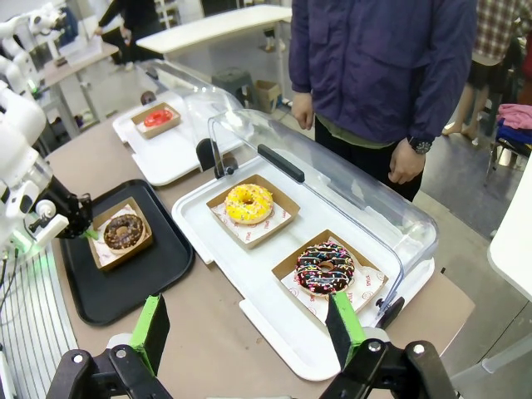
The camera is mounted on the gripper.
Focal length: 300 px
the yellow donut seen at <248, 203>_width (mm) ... 91
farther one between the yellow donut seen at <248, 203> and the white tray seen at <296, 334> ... yellow donut
